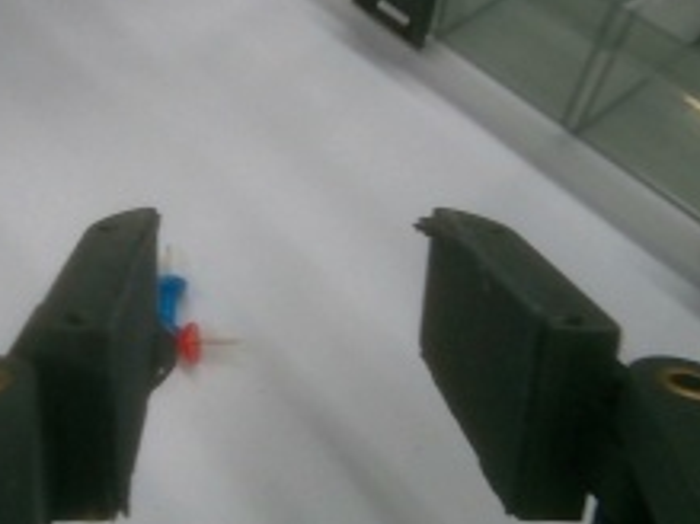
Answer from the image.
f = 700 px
**Depth estimate for pixel column 413, row 238, please.**
6.9 inches

**Depth estimate for the push pins at column 190, row 346, please.**
6.1 inches

**Find the real distance, not the image one, between pixel column 413, row 238 and pixel column 158, row 394.**
2.8 inches

